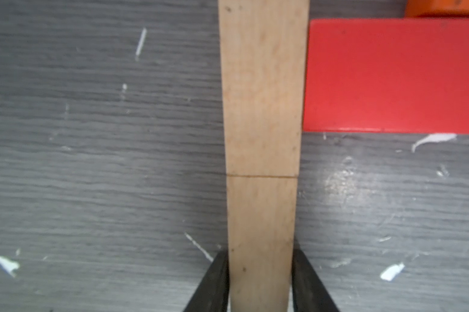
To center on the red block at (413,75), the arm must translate right.
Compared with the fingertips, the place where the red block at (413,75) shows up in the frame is higher.
